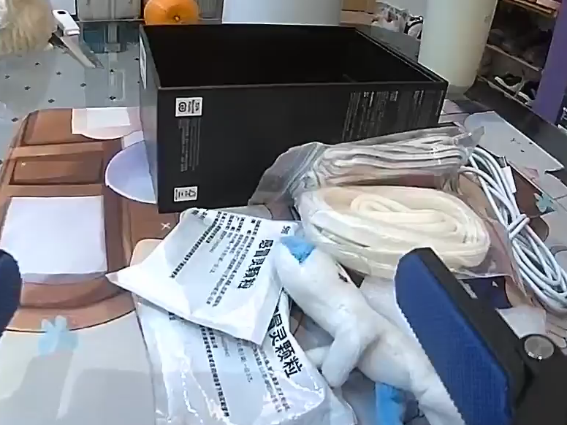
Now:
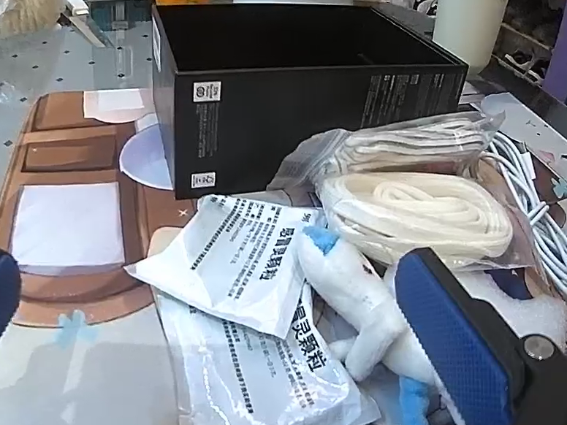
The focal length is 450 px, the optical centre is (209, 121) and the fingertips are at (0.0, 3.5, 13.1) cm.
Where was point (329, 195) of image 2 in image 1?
[307, 207]
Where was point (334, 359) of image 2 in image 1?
[310, 365]
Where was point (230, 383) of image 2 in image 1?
[207, 387]
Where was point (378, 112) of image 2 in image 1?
[358, 128]
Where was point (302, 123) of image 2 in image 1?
[282, 138]
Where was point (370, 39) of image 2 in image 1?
[357, 61]
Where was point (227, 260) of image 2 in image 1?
[206, 269]
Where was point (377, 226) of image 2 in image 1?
[353, 236]
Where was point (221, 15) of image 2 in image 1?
[205, 34]
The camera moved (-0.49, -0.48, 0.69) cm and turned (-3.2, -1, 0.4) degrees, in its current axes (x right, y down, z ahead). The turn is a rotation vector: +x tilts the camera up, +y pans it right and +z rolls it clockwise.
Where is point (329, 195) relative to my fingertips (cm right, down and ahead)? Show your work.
In image 1: (307, 207)
Lens distortion: too large to triangulate
Depth by eye ≈ 18.8 cm
Right of the camera ≈ 5.2 cm
Down from the camera ≈ 3.2 cm
Offset = (right, down, depth) - fingertips = (5.2, 3.2, 18.8) - (0.0, 3.5, 13.1) = (5.2, -0.3, 5.7) cm
Between the fingers? no
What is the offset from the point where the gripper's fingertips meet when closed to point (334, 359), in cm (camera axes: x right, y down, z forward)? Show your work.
In image 1: (310, 365)
Lens distortion: significant, but it mostly cancels in the depth
With the camera's turn undone = (310, 365) rotated by (3.2, 1, -0.4) degrees = (317, 334)
Shift in y = 334 - 359 = -25 px
Pixels from centre = 334 - 121 = 213 px
Depth = (focal length × move down - pixels from centre × move ahead) / shift = (450 × (-0.48) - 213 × 0.69) / (-25) = (-216 - 146.97) / (-25) = -362.97 / (-25) = 14.5 cm
Right of the camera ≈ 4.6 cm
Down from the camera ≈ 8.8 cm
Offset = (right, down, depth) - fingertips = (4.6, 8.8, 14.5) - (0.0, 3.5, 13.1) = (4.6, 5.3, 1.4) cm
Between the fingers? no
